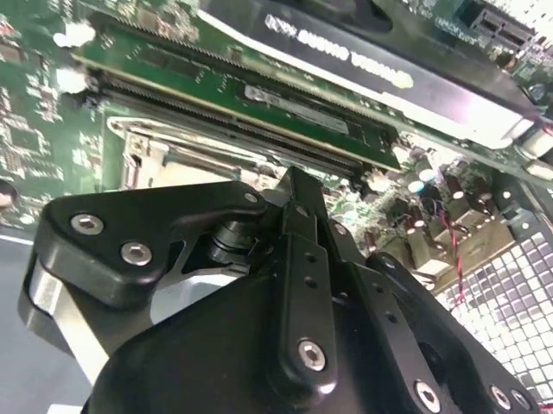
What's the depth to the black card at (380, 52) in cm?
7.6 centimetres
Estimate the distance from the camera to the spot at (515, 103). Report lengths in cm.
8.8 centimetres
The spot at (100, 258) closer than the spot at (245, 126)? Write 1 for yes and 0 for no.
1
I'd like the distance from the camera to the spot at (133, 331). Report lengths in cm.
7.0 centimetres
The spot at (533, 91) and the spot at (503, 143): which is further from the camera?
The spot at (533, 91)
